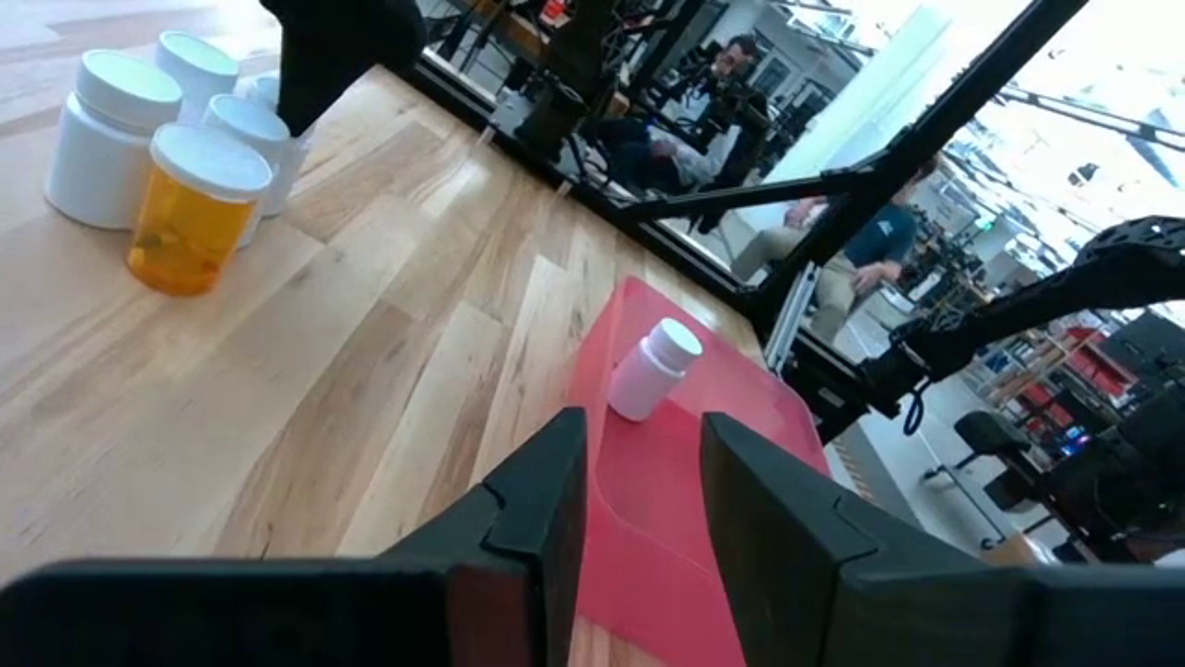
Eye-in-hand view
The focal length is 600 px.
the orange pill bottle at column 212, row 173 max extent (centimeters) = 7.6
